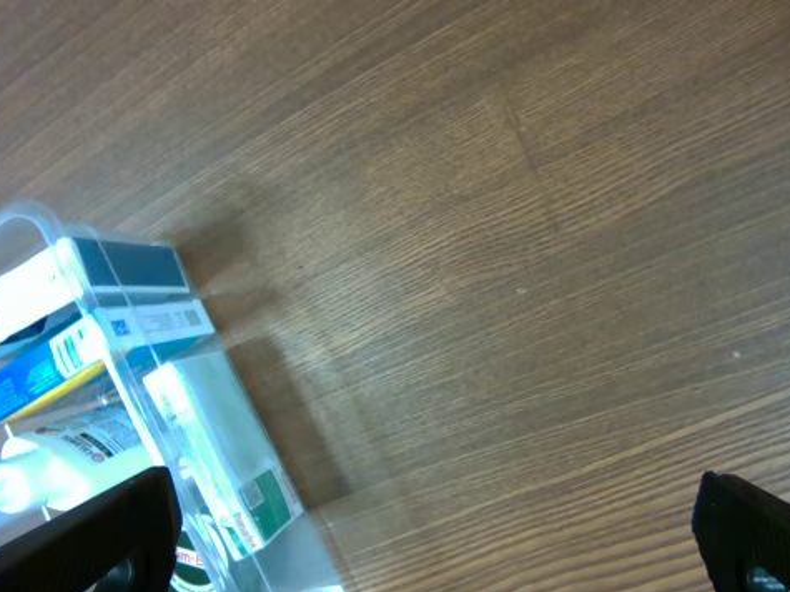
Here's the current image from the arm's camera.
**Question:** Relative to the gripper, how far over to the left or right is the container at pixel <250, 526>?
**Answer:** left by 4.5 in

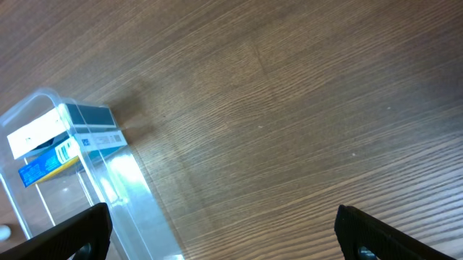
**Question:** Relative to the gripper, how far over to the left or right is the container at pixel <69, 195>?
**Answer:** left by 10.7 in

